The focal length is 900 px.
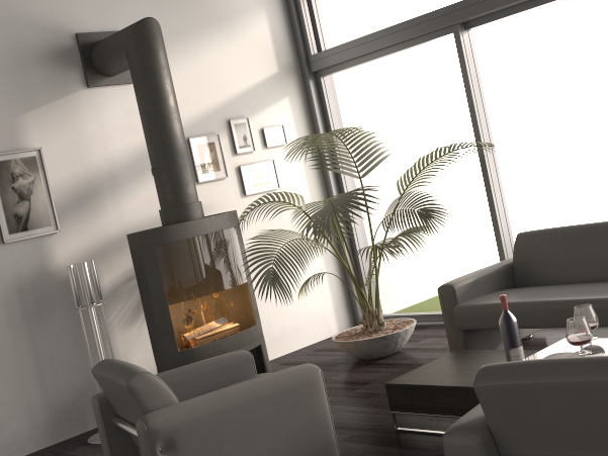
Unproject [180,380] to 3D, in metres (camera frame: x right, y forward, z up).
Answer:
(-0.62, 4.52, -0.76)

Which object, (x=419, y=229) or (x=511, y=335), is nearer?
(x=511, y=335)

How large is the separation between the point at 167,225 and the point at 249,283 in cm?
77

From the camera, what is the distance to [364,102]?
26.6 feet

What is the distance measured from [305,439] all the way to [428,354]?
237 centimetres

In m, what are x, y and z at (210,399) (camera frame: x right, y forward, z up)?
(-0.39, 3.77, -0.72)

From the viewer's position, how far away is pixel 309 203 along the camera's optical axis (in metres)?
7.01

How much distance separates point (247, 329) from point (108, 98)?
1919 millimetres

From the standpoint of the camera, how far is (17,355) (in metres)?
5.81

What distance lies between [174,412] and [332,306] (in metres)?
3.99

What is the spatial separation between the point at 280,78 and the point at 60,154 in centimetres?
213

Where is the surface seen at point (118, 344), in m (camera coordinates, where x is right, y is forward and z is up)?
(-1.29, 6.28, -0.81)

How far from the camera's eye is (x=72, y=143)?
6.20 meters

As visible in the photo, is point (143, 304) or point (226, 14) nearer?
point (143, 304)

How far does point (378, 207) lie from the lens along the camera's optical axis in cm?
810

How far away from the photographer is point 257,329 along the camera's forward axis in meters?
6.27

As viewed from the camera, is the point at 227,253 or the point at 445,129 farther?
the point at 445,129

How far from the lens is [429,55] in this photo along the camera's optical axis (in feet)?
28.8

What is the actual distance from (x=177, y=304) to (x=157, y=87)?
4.90 feet

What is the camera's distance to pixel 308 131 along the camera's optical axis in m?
7.63

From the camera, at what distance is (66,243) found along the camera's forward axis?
20.0ft

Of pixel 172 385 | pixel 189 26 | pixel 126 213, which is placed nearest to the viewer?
pixel 172 385

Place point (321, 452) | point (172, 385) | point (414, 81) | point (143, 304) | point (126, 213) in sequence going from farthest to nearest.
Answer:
point (414, 81) → point (126, 213) → point (143, 304) → point (172, 385) → point (321, 452)
